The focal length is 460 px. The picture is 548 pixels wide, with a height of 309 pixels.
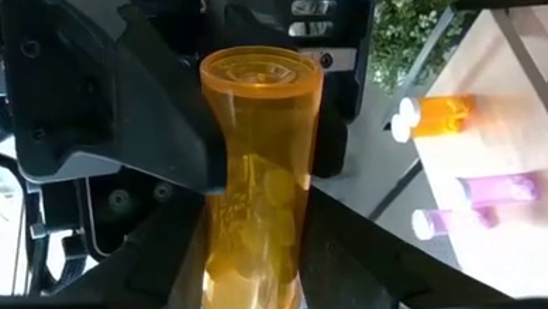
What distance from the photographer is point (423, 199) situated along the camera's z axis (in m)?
2.686

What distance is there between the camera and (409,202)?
2865mm

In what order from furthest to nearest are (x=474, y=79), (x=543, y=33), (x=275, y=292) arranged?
(x=543, y=33) → (x=474, y=79) → (x=275, y=292)

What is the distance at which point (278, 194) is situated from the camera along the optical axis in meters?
0.091

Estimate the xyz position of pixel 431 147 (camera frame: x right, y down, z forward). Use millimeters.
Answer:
(170, -9, 525)

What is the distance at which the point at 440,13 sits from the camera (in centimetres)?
52.1

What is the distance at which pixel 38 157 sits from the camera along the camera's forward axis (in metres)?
0.126

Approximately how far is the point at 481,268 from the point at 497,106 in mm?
158

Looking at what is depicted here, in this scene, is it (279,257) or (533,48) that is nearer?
(279,257)

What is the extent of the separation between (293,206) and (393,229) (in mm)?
3152

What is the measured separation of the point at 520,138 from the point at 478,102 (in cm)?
5.7

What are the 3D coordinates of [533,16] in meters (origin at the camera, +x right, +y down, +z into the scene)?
(0.301, -0.163, 0.565)

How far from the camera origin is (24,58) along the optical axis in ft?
0.383

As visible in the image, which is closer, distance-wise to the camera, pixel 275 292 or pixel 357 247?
pixel 357 247

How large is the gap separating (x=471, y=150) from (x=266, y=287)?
15.61 inches

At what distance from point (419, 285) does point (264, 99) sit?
39 mm

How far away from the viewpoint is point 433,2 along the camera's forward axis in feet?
1.706

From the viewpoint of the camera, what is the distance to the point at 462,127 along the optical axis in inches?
18.03

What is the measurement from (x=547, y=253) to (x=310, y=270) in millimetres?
348

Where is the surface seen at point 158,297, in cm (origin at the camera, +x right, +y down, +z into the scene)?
(-1.5, 1.8, 5.7)

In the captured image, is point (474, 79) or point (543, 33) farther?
point (543, 33)

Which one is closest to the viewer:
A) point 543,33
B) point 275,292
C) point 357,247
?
point 357,247

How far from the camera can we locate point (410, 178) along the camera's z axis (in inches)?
110.65
